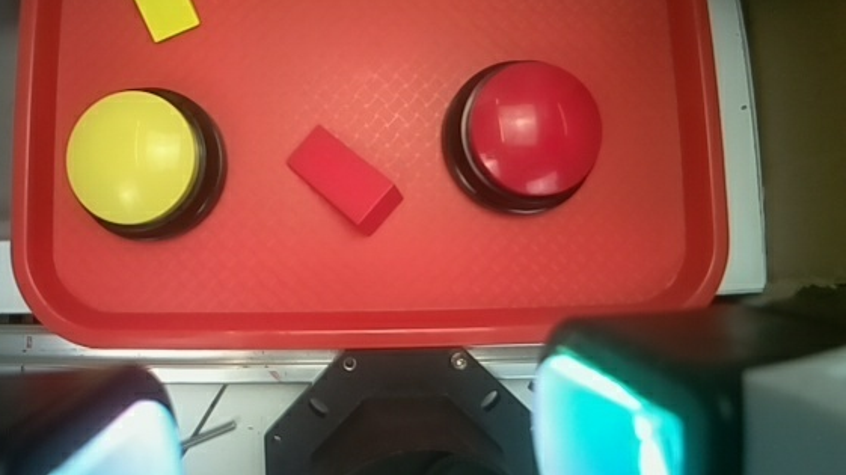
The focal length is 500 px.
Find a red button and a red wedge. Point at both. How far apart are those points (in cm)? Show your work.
Red button: at (527, 133), depth ≈ 25.5 cm
Red wedge: at (344, 180), depth ≈ 27.0 cm
Difference in the image plane ≈ 9.7 cm
Depth difference = 27.0 - 25.5 = 1.5 cm
Total distance = √(difference in the image plane² + depth difference²) = √(9.7² + 1.5²) = 9.8 cm
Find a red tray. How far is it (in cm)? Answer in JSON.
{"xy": [359, 300], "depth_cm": 28.3}
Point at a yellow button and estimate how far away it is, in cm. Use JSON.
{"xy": [136, 157], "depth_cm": 24.8}
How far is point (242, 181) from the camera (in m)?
0.285
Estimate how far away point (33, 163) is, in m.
0.270
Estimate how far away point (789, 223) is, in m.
0.281
